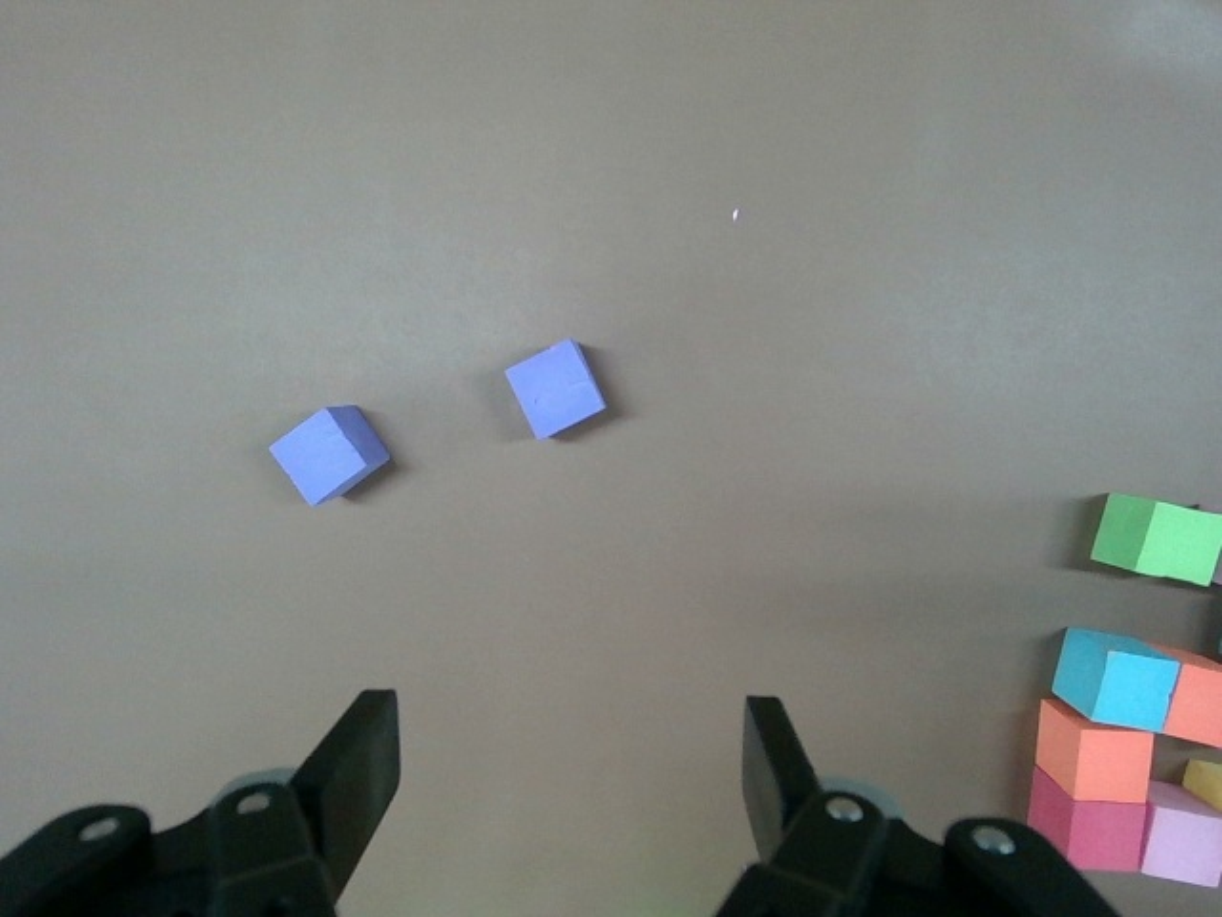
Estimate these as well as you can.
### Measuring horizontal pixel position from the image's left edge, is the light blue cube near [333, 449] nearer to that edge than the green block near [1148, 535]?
Yes.

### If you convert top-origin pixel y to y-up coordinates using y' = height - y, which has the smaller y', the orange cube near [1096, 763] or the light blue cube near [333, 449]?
The orange cube.

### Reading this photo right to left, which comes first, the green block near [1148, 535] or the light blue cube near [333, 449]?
The green block.

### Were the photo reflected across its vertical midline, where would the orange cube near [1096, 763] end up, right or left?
Left.

